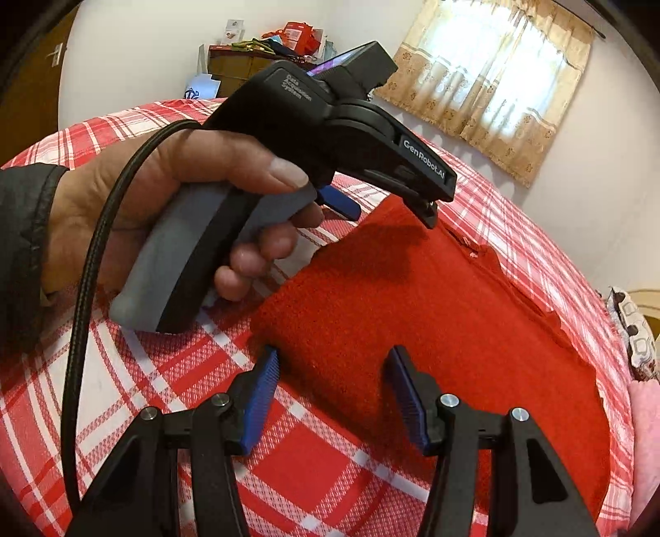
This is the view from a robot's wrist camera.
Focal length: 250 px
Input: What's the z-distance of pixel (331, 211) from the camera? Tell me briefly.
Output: Depth: 22.4 cm.
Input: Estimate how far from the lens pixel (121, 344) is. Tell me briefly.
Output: About 8.2 cm.
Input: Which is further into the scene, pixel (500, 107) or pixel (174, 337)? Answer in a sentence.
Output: Pixel (500, 107) is the farther one.
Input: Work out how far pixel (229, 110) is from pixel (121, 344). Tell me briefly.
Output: Approximately 10.8 cm.
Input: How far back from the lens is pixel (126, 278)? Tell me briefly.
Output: Roughly 8.1 cm from the viewpoint.
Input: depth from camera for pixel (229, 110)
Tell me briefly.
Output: Depth: 7.5 cm.
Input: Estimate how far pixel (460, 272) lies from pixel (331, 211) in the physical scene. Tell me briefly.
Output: Looks like 13.3 cm.
